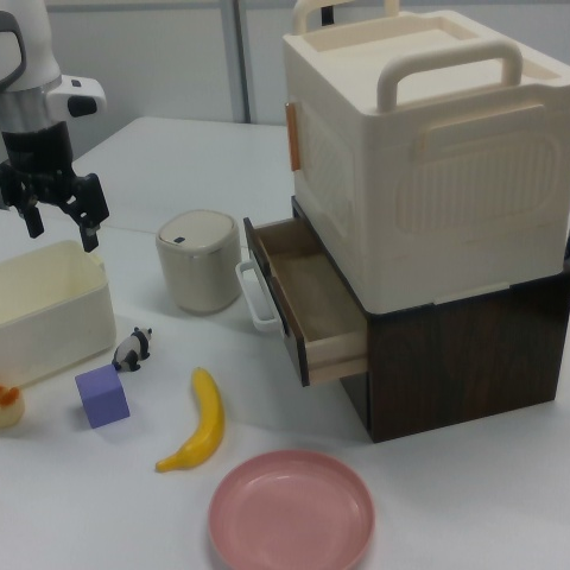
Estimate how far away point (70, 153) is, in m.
0.860
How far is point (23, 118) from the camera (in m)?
0.795
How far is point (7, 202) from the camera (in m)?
0.931
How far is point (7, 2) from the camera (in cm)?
72.6
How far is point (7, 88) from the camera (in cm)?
77.5
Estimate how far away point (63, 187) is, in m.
0.862
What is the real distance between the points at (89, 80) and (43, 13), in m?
0.100
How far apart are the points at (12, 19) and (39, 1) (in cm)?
4.9
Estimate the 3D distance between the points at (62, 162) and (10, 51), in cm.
15.7
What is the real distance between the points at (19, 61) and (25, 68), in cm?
3.2
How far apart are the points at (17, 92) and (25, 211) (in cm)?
19.0
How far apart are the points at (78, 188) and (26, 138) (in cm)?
8.0
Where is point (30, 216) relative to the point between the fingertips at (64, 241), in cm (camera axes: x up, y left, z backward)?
3.2, 4.4, 0.2
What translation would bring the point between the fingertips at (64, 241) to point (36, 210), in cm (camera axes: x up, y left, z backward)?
4.1, 3.8, -0.5
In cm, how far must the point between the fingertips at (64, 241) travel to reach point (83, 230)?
6.0
